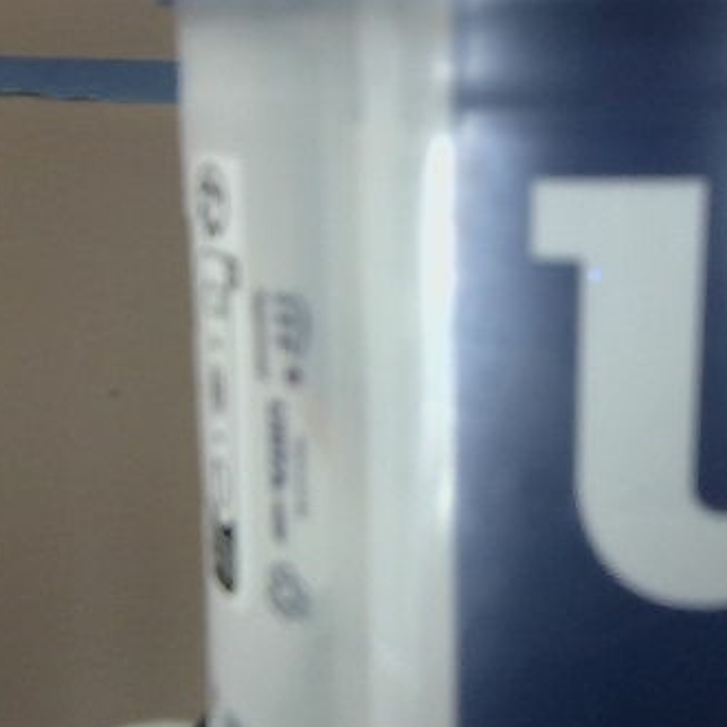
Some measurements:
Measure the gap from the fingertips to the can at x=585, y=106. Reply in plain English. Distance is 4.1 in.
